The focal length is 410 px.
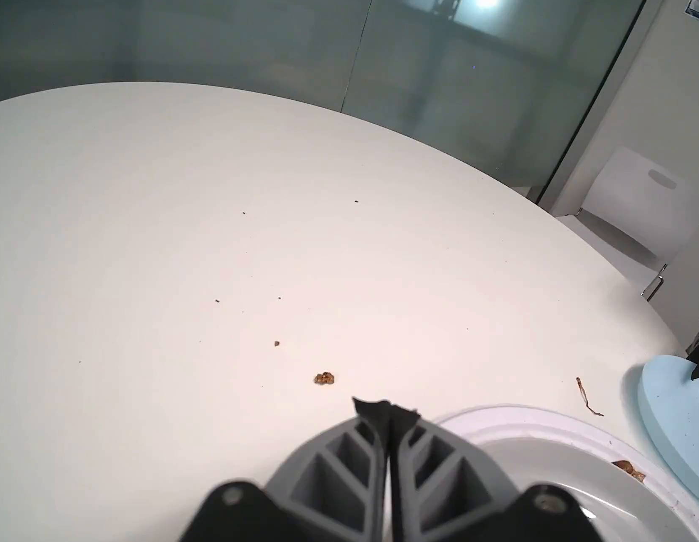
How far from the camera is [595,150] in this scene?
169.8 centimetres

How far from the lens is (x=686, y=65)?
4.456 feet

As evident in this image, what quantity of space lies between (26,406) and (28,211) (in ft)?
0.625

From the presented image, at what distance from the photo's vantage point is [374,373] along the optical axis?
273mm

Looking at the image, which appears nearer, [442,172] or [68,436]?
[68,436]

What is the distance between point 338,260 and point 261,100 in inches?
17.35

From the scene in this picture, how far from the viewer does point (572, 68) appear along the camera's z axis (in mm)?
1403

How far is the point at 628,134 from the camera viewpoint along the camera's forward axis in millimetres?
1585

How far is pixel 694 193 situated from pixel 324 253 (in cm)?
171.0

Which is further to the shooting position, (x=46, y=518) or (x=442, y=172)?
(x=442, y=172)

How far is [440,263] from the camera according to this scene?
41.8cm

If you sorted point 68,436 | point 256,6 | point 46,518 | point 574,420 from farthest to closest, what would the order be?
point 256,6
point 574,420
point 68,436
point 46,518

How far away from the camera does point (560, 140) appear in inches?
66.78

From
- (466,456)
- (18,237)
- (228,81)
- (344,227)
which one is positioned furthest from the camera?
(228,81)

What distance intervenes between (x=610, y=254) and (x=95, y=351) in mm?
1796

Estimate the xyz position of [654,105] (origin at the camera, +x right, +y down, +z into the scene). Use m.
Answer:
(1.236, -0.703, 1.485)

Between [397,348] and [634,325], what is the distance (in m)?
0.327

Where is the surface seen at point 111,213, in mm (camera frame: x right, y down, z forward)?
(-196, -48, 337)

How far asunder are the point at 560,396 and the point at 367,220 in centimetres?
26.1

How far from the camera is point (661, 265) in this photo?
4.991ft

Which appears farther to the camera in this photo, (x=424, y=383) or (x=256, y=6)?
(x=256, y=6)

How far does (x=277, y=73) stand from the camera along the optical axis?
0.851 m

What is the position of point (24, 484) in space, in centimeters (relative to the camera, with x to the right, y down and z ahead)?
(-14.9, 9.3, 16.0)
